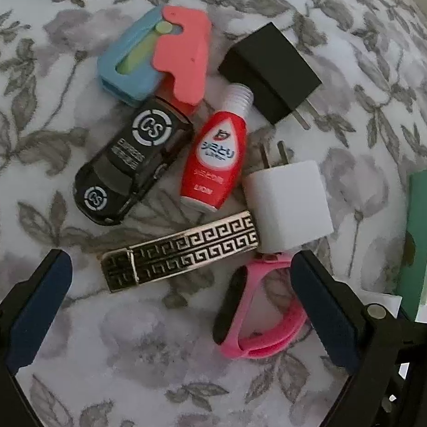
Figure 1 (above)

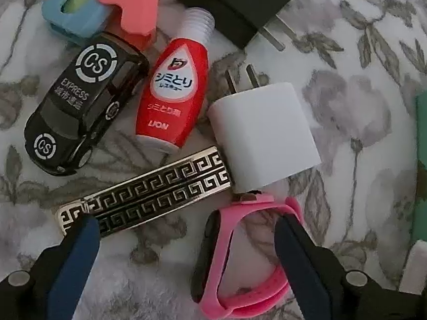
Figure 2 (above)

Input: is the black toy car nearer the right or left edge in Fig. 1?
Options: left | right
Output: left
